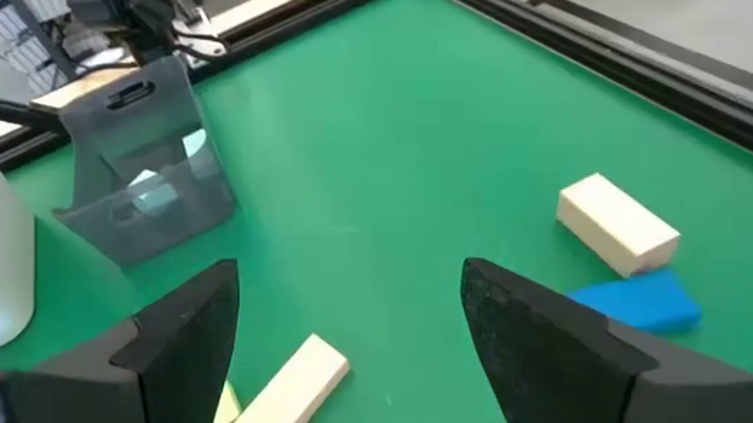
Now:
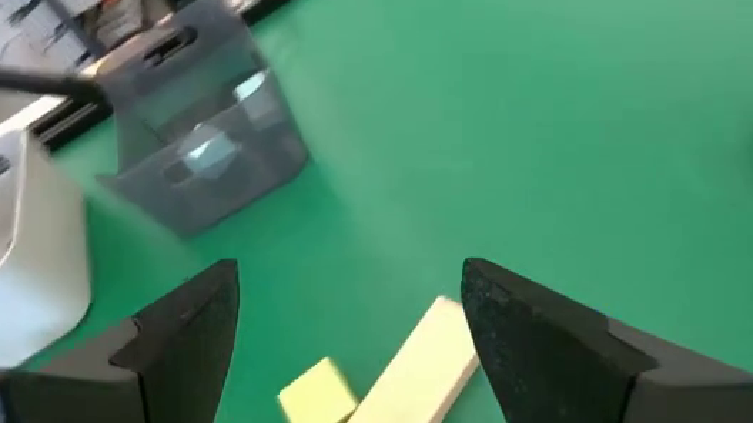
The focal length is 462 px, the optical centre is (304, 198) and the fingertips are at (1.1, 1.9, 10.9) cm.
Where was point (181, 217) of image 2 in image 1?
[125, 248]
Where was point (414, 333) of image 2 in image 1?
[290, 361]
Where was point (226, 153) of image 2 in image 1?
[169, 198]
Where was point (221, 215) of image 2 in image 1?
[161, 248]
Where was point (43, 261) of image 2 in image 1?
out of view
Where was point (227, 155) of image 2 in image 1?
[170, 200]
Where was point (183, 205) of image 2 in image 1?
[128, 238]
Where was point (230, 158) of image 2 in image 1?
[172, 202]
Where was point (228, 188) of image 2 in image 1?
[169, 226]
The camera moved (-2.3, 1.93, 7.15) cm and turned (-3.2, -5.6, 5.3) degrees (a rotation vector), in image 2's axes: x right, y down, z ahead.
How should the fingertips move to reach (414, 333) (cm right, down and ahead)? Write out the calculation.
In image 1: (290, 361)
Lens distortion: small
Without the rotation = (290, 361) rotated by (3.2, 5.6, -5.3) degrees = (349, 332)
Shift in x = 349 - 414 = -65 px
Pixels from centre = 349 - 304 = 45 px
Depth = (focal length × move right - pixels from centre × move ahead) / shift = (462 × (-2.3) - 45 × 7.15) / (-65) = (-1062.6 - 321.75) / (-65) = -1384.35 / (-65) = 21.3 cm
Right of the camera = (x - centre x) × depth / focal length = (414 - 304) × 21.3 / 462 = 5.1 cm
Down from the camera = (y - centre y) × depth / focal length = (333 - 198) × 21.3 / 462 = 6.2 cm
Offset = (right, down, depth) - fingertips = (5.1, 6.2, 21.3) - (1.1, 1.9, 10.9) = (4.0, 4.3, 10.4) cm
Between the fingers? no
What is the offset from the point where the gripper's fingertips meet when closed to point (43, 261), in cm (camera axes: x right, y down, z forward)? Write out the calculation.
In image 1: out of view, so can't triangulate
Depth by eye ≈ 30.3 cm
Right of the camera ≈ -17.3 cm
Down from the camera ≈ 4.2 cm
Offset = (right, down, depth) - fingertips = (-17.3, 4.2, 30.3) - (1.1, 1.9, 10.9) = (-18.4, 2.3, 19.4) cm
Between the fingers? no
